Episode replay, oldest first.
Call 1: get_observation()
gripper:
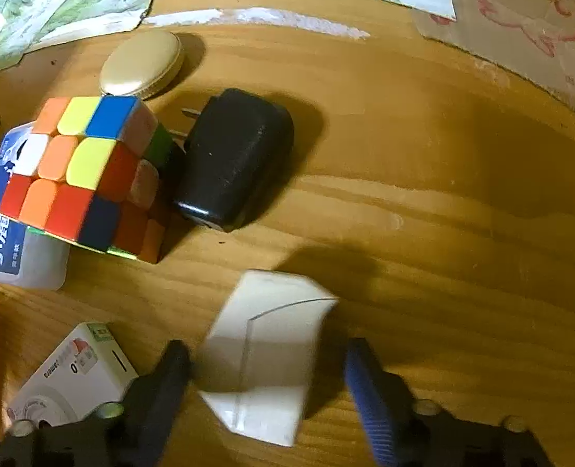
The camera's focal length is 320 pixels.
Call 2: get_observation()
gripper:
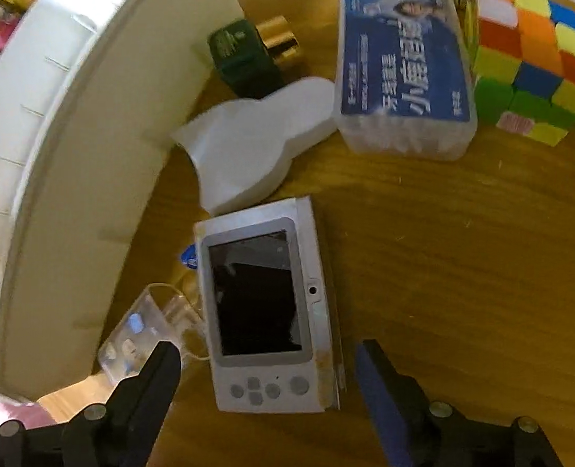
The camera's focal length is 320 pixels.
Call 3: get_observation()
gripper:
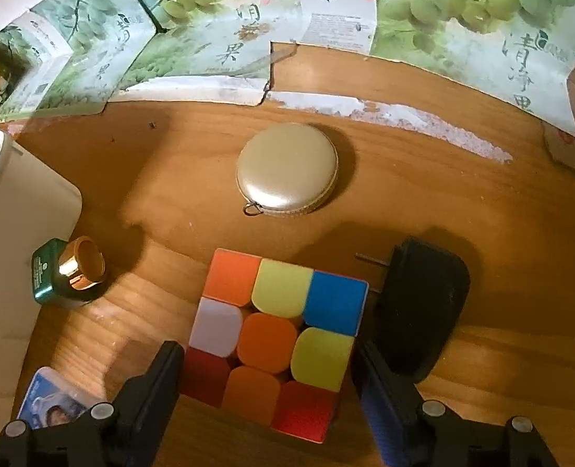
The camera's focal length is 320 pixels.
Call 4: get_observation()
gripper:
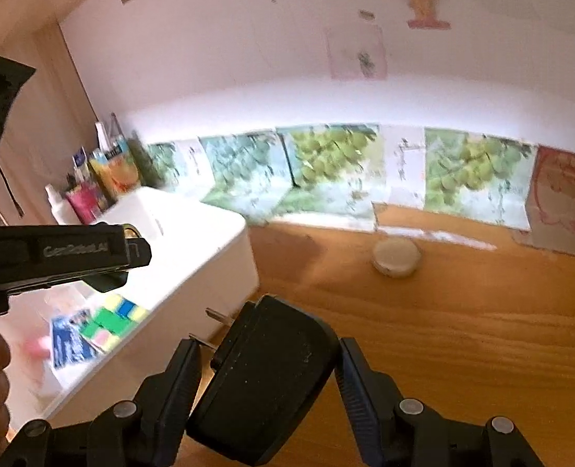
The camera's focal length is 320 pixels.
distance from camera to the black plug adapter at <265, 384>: 91 mm
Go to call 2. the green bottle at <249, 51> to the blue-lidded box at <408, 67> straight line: 74 mm
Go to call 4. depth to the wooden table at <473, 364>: 237 mm
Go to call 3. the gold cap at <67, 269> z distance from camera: 152 mm
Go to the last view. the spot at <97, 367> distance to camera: 209 mm
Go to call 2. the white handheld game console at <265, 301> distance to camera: 130 mm
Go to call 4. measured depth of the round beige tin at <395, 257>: 339 mm
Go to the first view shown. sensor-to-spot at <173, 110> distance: 156 mm
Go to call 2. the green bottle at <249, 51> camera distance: 138 mm
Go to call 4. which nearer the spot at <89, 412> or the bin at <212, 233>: The spot at <89, 412>
